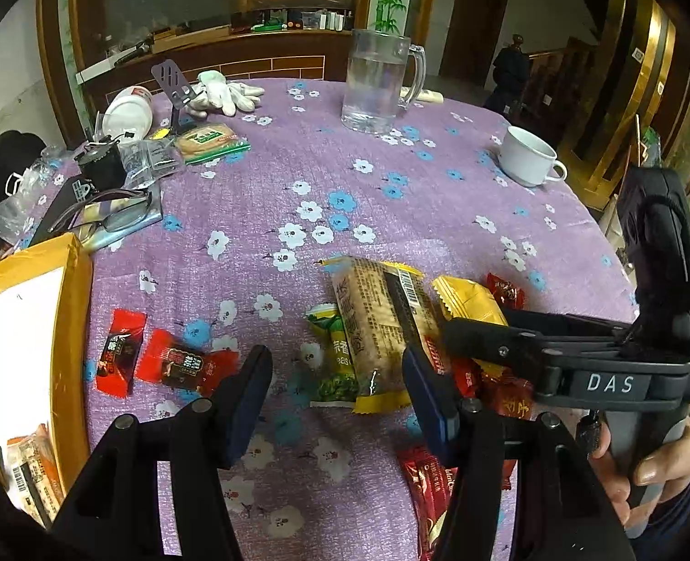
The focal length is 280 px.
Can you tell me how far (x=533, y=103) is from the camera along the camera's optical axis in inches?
84.92

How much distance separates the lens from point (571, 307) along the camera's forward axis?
21.8 cm

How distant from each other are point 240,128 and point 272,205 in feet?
0.61

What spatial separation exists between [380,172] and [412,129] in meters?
0.15

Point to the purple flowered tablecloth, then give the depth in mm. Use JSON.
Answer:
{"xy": [396, 205], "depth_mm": 265}

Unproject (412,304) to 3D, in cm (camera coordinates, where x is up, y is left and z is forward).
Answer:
(-1.5, -4.1, 16.7)

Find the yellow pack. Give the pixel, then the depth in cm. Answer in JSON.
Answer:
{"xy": [469, 299], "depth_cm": 15.9}

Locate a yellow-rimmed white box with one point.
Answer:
(72, 307)

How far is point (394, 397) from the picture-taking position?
0.427 feet

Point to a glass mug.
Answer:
[378, 82]

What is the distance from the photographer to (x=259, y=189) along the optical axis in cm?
25.6

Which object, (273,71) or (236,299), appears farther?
(273,71)

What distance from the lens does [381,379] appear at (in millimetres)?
130

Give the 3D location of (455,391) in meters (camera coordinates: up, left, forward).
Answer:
(-0.036, -0.036, 0.082)

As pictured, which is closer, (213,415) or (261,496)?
(213,415)

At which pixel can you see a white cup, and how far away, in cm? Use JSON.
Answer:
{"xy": [529, 155], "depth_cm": 29.6}

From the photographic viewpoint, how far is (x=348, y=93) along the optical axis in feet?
1.08

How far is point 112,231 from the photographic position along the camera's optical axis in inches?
7.88

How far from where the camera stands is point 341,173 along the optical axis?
0.29 meters

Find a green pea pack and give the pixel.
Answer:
(335, 362)

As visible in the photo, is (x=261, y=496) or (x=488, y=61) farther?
(x=488, y=61)

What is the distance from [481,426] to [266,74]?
1161 millimetres

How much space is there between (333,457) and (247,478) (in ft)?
0.17
